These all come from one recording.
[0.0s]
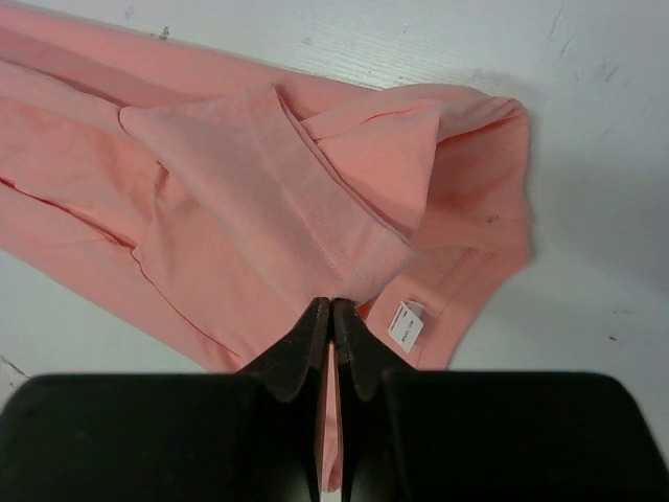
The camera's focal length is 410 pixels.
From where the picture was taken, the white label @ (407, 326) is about 273 millimeters away.
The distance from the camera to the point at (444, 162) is 232 millimeters.
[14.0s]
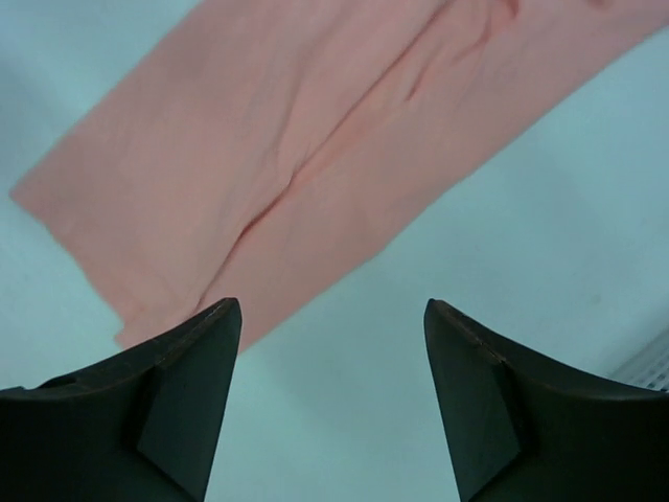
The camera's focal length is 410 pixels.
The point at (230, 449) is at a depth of 358 millimeters.
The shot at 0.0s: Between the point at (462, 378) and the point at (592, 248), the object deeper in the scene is the point at (592, 248).
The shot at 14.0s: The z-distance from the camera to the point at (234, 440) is 357 millimeters.
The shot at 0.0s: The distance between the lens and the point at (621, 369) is 230 millimeters.
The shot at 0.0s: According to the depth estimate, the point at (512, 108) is 220 millimeters from the camera.
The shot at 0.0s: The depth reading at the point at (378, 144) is 207 millimeters.
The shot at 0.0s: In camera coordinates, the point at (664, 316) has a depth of 217 millimeters.
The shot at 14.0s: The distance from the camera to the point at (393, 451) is 367 millimeters.
